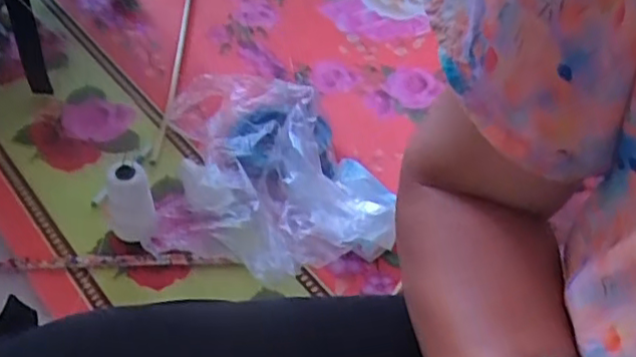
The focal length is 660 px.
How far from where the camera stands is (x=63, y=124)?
0.939 metres

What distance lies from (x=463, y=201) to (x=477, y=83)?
0.242ft

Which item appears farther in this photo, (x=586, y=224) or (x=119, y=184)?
(x=119, y=184)

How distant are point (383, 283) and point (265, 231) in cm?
16.9

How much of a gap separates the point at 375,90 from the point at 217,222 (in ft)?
1.198

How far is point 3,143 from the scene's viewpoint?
91.9 cm

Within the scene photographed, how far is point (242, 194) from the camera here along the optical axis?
789 mm

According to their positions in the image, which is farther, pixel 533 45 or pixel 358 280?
pixel 358 280

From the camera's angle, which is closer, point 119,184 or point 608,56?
point 608,56

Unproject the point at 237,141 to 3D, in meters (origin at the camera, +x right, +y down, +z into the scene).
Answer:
(-0.104, -0.047, 0.846)

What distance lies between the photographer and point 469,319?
0.932 feet

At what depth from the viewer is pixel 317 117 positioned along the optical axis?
0.868 metres

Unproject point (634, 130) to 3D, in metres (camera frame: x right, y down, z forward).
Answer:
(0.119, -0.018, 0.248)

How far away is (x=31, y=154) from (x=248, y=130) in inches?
11.89

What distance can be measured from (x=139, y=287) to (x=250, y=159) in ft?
0.672

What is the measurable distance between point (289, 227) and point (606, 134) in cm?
49.5

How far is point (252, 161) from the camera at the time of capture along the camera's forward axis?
83.8cm

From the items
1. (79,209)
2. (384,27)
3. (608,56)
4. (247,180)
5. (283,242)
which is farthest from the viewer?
(384,27)

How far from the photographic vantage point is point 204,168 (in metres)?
0.816

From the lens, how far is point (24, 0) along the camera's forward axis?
85.0 cm

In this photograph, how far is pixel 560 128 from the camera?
0.269 m

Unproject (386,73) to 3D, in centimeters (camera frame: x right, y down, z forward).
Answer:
(10.9, -16.6, 104.1)

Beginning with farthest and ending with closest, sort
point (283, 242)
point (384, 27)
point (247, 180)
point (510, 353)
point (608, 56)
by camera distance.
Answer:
point (384, 27) → point (247, 180) → point (283, 242) → point (510, 353) → point (608, 56)
